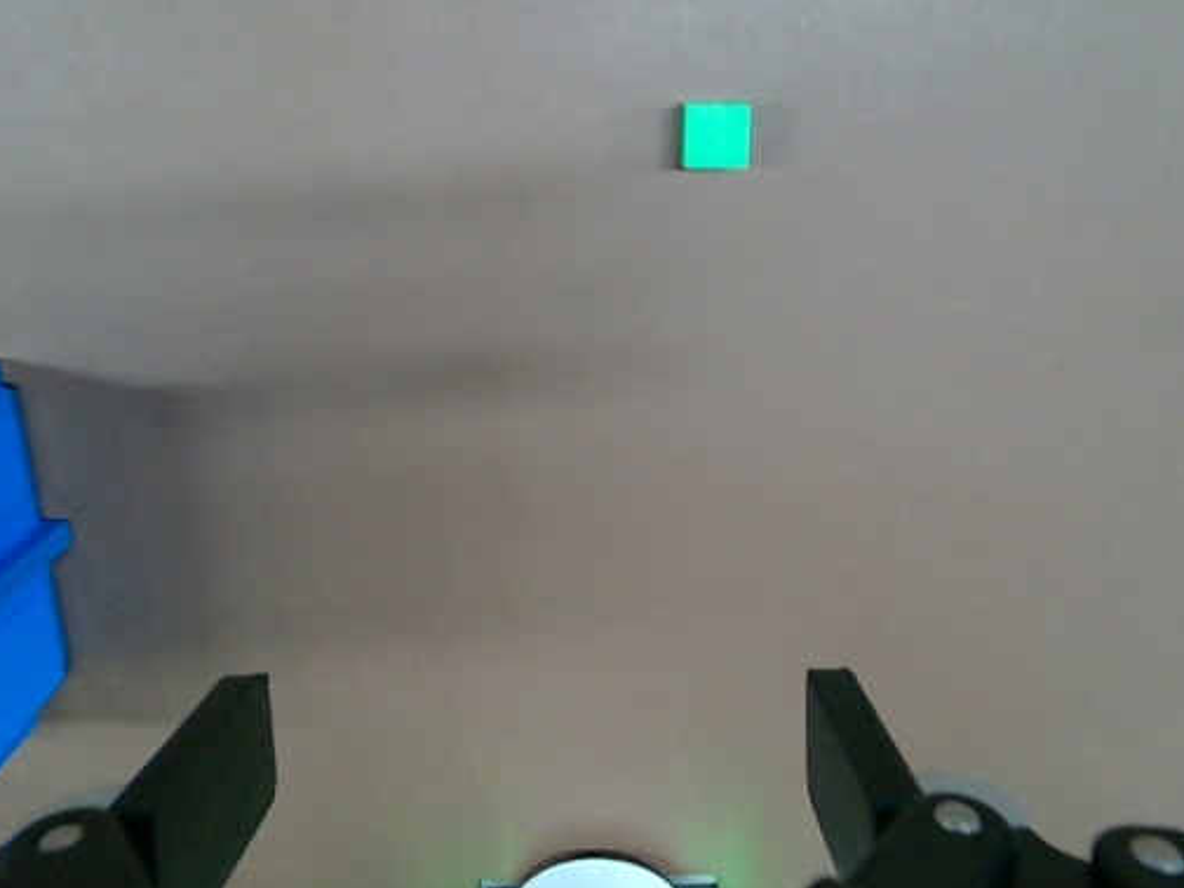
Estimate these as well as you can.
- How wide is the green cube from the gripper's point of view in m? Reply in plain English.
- Best guess: 0.037 meters.
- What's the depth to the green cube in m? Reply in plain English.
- It's about 0.502 meters away.
